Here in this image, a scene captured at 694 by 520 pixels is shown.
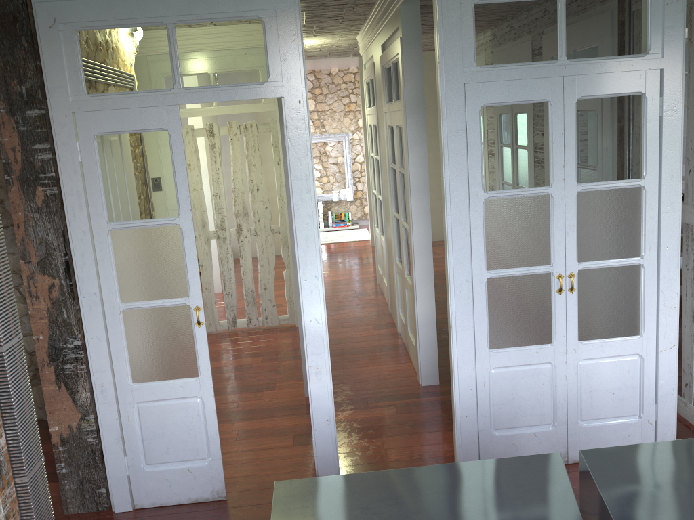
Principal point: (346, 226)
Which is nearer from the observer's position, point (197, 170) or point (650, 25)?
point (650, 25)

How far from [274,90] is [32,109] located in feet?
3.91

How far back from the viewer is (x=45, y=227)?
121 inches

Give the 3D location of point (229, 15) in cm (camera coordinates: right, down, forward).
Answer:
(-57, -103, 292)

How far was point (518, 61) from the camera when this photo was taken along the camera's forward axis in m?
3.06

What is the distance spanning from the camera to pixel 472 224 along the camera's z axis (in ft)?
10.4

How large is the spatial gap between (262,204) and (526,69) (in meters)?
3.45

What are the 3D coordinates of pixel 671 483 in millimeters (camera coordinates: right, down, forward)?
(1177, 932, 2178)

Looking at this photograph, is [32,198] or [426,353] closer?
[32,198]

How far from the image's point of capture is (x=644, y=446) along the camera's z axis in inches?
95.2

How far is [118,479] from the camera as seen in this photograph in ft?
10.8

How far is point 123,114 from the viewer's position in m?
2.97

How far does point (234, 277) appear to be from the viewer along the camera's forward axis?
607 cm

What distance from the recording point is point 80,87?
2.94 m

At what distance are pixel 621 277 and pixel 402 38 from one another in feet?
6.94

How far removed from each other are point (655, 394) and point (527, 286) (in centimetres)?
102

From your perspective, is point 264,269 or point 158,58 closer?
point 158,58

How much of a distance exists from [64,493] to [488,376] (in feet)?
7.99

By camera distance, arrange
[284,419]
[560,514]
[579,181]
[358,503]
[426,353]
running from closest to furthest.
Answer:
[560,514] → [358,503] → [579,181] → [284,419] → [426,353]

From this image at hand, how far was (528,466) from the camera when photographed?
2.34m

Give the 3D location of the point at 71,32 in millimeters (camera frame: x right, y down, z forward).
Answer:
(-1329, -938, 2894)

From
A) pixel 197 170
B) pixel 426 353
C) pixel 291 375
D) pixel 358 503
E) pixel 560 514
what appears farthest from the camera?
pixel 197 170

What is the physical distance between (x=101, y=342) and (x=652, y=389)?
305 centimetres
